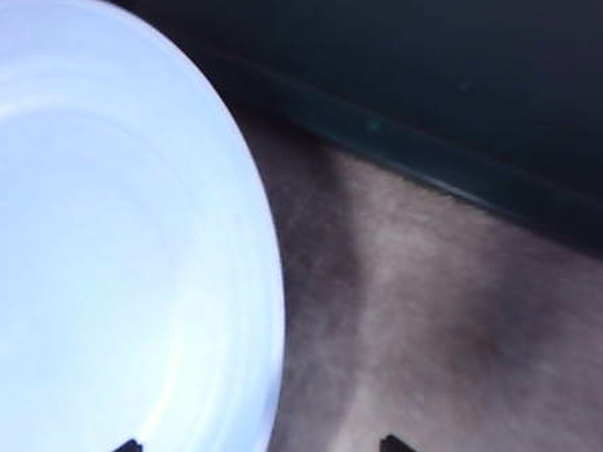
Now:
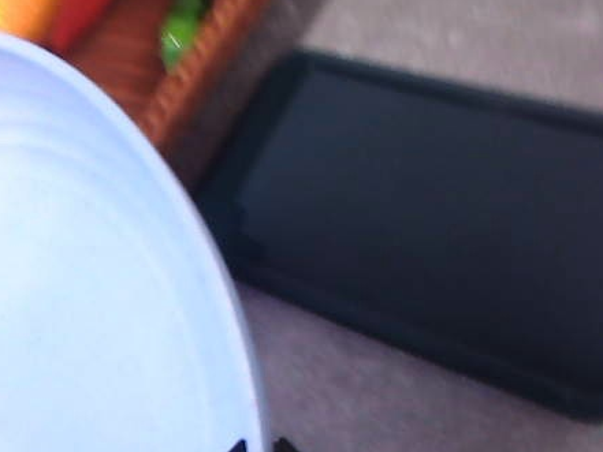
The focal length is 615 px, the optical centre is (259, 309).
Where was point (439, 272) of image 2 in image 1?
[567, 19]
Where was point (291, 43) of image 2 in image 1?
out of view
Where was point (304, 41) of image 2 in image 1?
out of view
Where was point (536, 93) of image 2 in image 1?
out of view
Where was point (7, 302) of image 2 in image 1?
out of view
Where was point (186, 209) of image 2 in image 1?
moved
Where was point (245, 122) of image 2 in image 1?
out of view
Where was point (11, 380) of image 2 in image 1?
out of view
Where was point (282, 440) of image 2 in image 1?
on the gripper
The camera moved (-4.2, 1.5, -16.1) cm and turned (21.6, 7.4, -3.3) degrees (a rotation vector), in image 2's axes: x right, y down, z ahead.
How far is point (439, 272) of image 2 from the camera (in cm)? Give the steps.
In image 1: (567, 19)
Lens distortion: small
Without the rotation = (567, 19) rotated by (-21.6, -7.4, 3.3) degrees = (459, 291)
Shift in x = 459 - 439 = 20 px
Pixels from centre = 459 - 259 = 200 px
Depth = (focal length × move right - pixels from centre × move ahead) / shift = (615 × (-4.2) - 200 × (-16.1)) / 20 = (-2583 - (-3220)) / 20 = 637 / 20 = 31.9 cm
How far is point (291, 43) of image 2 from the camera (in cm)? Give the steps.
In image 1: out of view, so can't triangulate
Depth by eye ≈ 42.1 cm
